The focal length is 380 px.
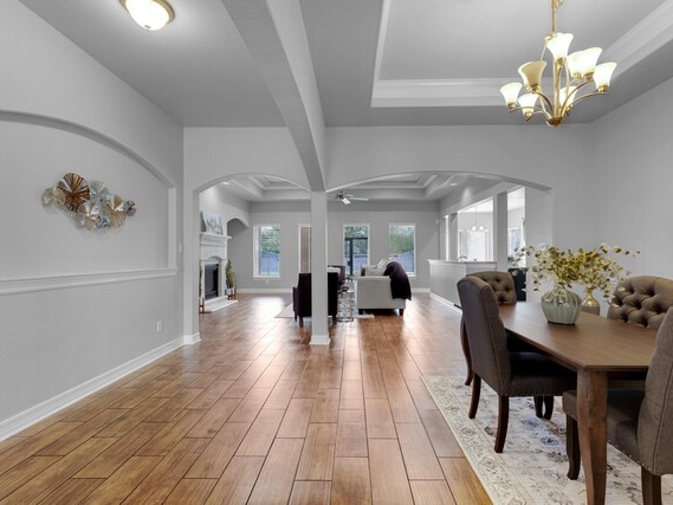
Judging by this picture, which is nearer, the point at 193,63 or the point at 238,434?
the point at 238,434

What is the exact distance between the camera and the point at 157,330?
4324 mm

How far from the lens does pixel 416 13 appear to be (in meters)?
2.89

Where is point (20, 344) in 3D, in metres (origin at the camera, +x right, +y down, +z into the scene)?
(-2.09, 0.61, 2.61)

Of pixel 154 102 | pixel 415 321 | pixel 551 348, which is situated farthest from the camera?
pixel 415 321

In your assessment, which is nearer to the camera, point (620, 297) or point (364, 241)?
point (620, 297)

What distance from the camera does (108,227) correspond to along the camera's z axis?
11.6 ft

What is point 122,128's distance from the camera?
11.9 feet

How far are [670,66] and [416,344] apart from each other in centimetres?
368

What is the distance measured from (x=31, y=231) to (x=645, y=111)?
18.0 ft

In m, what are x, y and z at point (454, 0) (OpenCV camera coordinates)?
(0.85, -1.81, 2.73)

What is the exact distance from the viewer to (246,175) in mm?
5007

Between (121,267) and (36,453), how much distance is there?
182cm

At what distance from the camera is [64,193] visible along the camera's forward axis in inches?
119

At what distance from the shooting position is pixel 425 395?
3063mm

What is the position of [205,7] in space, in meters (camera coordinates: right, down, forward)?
(-0.86, -1.61, 2.55)

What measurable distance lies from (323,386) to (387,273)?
4.26 metres

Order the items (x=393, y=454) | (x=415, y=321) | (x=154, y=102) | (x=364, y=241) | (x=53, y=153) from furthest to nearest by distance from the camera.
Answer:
(x=364, y=241) → (x=415, y=321) → (x=154, y=102) → (x=53, y=153) → (x=393, y=454)

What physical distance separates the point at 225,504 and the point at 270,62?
2150mm

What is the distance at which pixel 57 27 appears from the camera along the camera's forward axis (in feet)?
9.22

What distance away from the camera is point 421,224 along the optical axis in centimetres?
1116

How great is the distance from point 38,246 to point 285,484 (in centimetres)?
239

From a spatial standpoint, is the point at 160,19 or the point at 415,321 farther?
the point at 415,321
